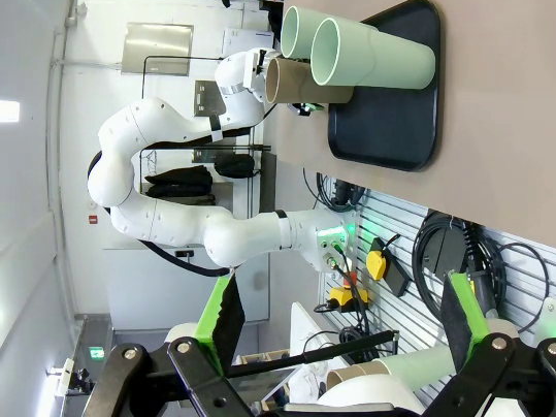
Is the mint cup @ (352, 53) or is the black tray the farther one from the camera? Of the mint cup @ (352, 53) and the black tray, the more distant from the viewpoint is the black tray.
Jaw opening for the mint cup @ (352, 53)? The breadth of the mint cup @ (352, 53) is about 0.076 m.
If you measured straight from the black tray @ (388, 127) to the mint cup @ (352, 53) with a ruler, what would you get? From the black tray @ (388, 127) to the mint cup @ (352, 53) it is 0.207 m.
